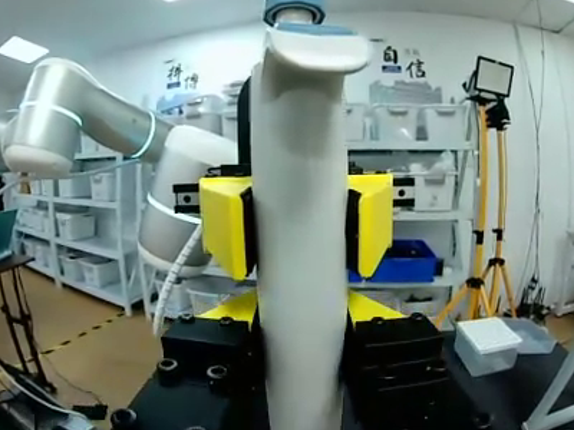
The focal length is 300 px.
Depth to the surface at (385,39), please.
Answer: 210 cm
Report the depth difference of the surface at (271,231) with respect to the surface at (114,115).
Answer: -37 cm
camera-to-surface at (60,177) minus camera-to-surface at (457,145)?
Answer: -117 cm
